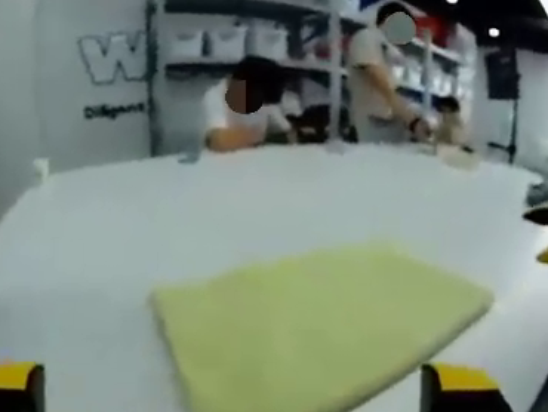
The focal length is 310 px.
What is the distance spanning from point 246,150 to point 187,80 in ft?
5.661

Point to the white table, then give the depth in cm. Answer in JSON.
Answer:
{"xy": [122, 217], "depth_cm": 54.9}

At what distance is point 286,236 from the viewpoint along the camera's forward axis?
0.496m

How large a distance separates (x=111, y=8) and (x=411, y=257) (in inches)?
114.91

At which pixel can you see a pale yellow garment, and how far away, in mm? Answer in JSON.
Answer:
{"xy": [314, 335], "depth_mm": 283}

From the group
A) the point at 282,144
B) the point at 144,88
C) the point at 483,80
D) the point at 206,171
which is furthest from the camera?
the point at 483,80

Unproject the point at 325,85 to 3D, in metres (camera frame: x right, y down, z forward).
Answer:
(0.593, -1.343, 3.314)

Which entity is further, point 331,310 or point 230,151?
point 230,151

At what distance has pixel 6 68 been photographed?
1586 millimetres

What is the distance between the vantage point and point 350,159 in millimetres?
1152

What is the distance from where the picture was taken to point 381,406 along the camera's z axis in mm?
204

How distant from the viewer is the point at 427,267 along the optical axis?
16.34 inches

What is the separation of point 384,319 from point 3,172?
105.21 inches

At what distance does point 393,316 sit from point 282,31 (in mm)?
2591

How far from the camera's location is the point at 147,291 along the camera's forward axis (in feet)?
1.109

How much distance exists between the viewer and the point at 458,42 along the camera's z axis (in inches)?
142.89

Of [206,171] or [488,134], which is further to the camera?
[488,134]

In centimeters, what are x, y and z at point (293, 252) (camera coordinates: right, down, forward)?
(2.9, 6.5, 44.4)

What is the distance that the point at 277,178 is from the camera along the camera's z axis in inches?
33.22
